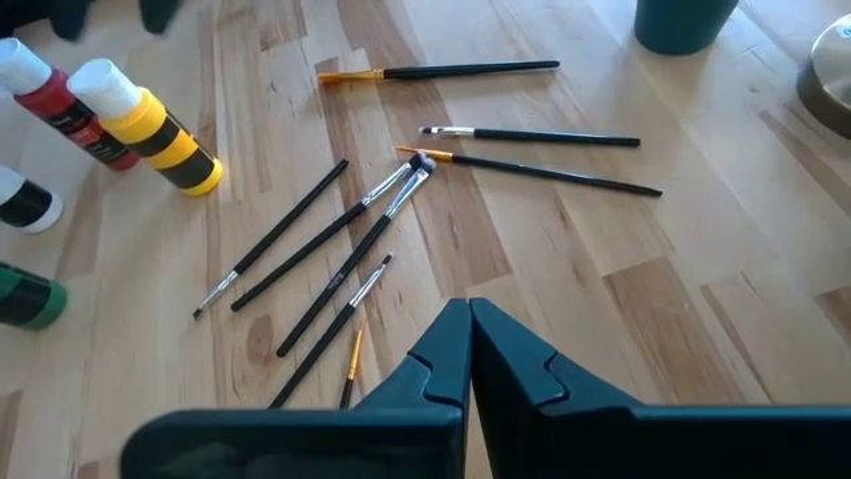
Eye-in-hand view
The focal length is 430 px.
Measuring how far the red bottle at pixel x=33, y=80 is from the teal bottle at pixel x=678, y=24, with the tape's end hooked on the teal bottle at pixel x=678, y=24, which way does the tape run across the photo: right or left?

Left.

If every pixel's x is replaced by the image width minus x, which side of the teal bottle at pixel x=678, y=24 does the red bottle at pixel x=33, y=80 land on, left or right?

Right.

